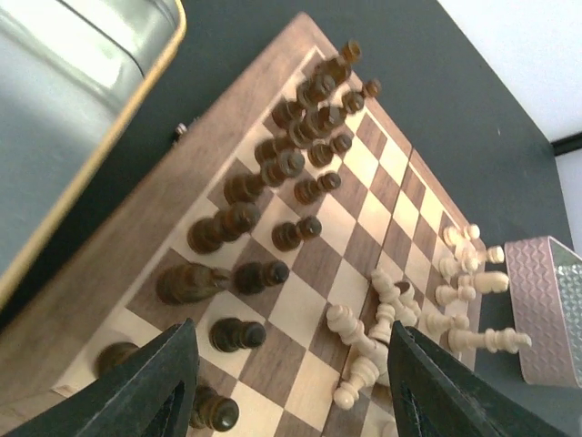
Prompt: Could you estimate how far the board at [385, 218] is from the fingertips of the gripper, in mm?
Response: 181 mm.

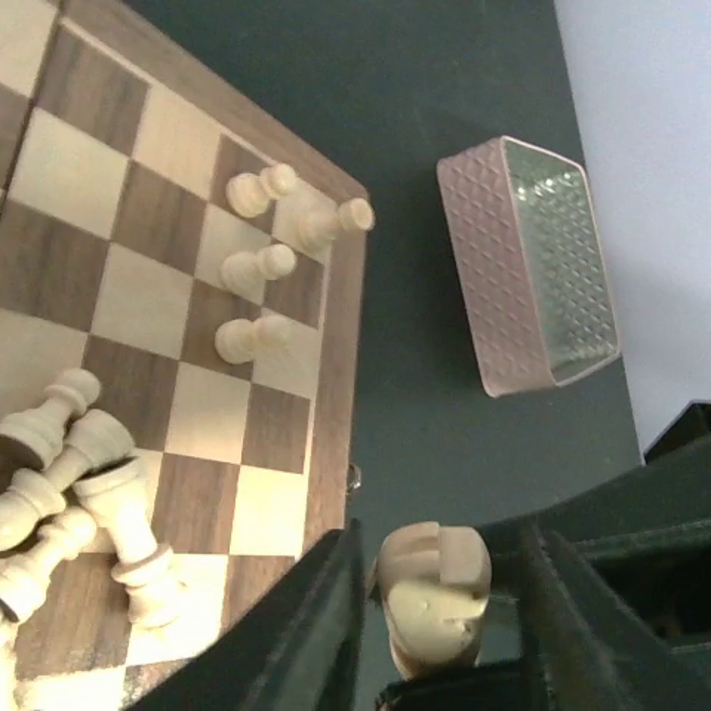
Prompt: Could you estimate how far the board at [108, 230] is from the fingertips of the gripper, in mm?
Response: 151 mm.

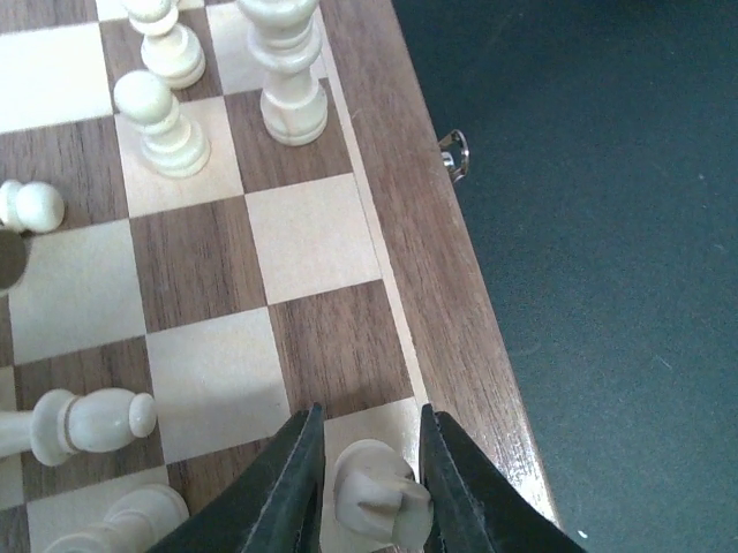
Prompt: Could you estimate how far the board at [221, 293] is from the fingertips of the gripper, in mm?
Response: 51 mm.

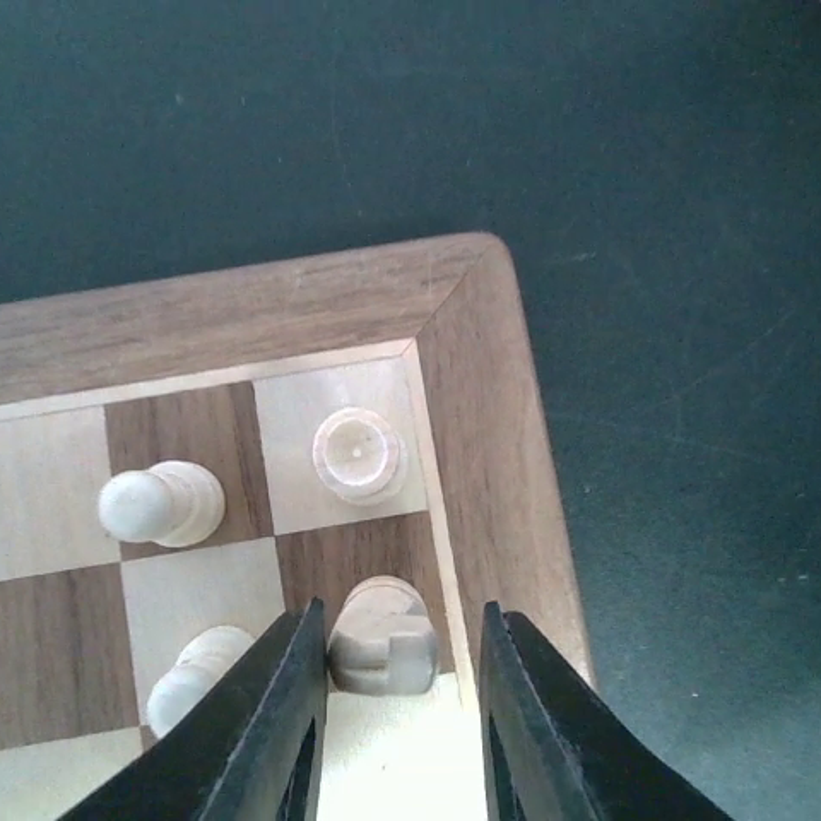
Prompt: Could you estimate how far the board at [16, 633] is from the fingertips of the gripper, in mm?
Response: 80 mm.

